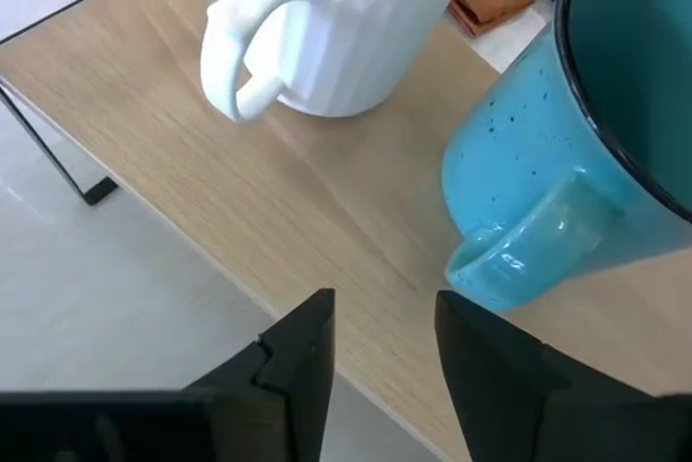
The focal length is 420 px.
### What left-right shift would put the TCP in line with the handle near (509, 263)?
right by 4.4 cm

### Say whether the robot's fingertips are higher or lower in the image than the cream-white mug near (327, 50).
lower

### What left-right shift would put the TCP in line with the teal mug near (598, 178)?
right by 6.7 cm

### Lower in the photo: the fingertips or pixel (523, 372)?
pixel (523, 372)

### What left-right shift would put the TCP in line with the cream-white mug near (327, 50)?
left by 1.8 cm

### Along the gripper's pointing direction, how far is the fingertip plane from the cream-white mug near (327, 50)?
roughly 6.8 cm

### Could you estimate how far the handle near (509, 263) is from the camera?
roughly 14.1 cm

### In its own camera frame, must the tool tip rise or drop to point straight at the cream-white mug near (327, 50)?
up

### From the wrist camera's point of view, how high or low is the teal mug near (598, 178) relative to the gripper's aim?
up by 2.8 cm

